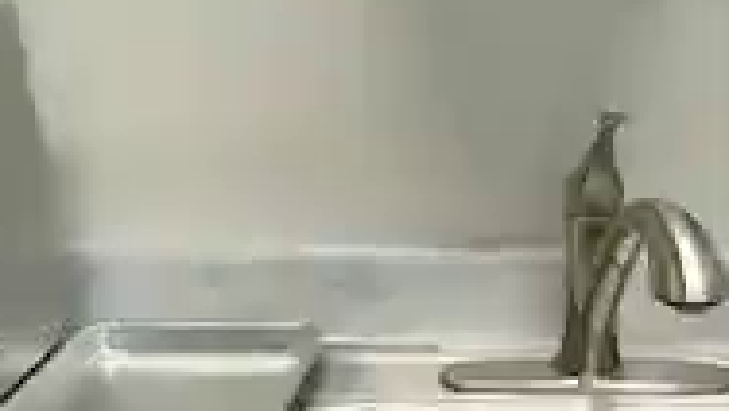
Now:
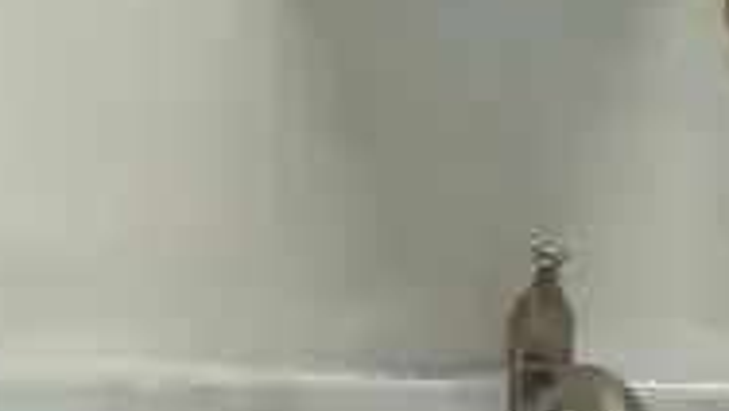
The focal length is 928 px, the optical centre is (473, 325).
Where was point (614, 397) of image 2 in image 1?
[672, 208]
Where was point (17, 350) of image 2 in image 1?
[138, 229]
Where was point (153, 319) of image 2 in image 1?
[254, 202]
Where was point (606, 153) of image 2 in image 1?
[645, 50]
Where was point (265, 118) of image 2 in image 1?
[358, 21]
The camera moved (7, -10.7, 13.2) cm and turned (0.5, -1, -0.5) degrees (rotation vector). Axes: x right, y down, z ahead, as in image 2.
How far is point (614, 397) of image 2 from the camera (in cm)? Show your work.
In image 1: (672, 208)
Lens distortion: small
Without the rotation = (672, 208) rotated by (-0.5, 1, 0.5) degrees = (690, 218)
Shift in y = 218 - 397 = -179 px
Pixels from centre = 218 - 325 = -107 px
Depth = (focal length × move down - pixels from centre × move ahead) / shift = (928 × (-10.7) - (-107) × 13.2) / (-179) = (-9929.6 - (-1412.4)) / (-179) = -8517.2 / (-179) = 47.6 cm
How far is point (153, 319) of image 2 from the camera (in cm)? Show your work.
In image 1: (254, 202)
Lens distortion: small
Without the rotation = (254, 202) rotated by (-0.5, 1, 0.5) degrees = (272, 209)
Shift in x = 272 - 153 = 119 px
Pixels from centre = 272 - 473 = -201 px
Depth = (focal length × move right - pixels from centre × move ahead) / shift = (928 × 7 - (-201) × 13.2) / 119 = (6496 - (-2653.2)) / 119 = 9149.2 / 119 = 76.9 cm
